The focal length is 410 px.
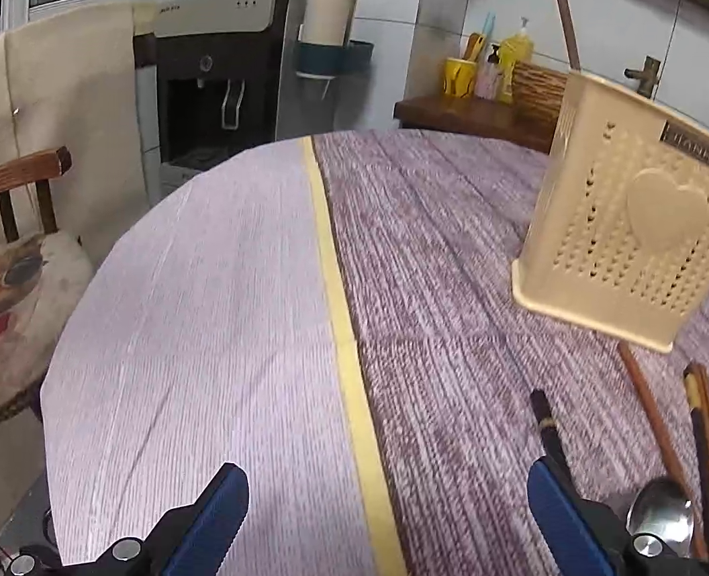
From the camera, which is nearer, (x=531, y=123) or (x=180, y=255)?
(x=180, y=255)

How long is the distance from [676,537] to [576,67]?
26.4 cm

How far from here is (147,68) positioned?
72.7 centimetres

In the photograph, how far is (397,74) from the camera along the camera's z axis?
0.827m

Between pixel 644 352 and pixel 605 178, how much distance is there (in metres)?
0.128

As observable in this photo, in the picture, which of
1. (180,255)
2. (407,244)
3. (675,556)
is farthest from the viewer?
(407,244)

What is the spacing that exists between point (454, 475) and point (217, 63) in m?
0.797

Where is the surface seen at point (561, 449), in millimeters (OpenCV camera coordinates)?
(97, 73, 164)

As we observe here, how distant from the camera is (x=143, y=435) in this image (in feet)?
0.514

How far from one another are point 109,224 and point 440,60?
0.884 meters

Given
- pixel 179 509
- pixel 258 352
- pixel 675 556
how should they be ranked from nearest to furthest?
pixel 675 556 < pixel 179 509 < pixel 258 352

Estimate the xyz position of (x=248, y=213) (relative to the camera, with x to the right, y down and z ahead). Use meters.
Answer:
(-0.084, -0.061, 0.318)

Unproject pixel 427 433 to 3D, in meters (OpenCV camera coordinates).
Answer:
(0.032, 0.063, 0.171)

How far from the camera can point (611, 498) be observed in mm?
144

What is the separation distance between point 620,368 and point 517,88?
779mm

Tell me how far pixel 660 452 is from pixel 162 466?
24.8 centimetres

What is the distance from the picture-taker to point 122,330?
0.206m

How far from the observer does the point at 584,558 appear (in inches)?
2.47

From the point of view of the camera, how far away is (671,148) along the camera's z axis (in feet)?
0.537

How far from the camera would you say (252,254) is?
0.272 metres

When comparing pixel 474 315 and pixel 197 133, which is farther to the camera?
pixel 197 133

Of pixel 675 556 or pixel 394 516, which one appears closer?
pixel 675 556

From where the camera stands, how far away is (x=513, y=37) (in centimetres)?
93.0
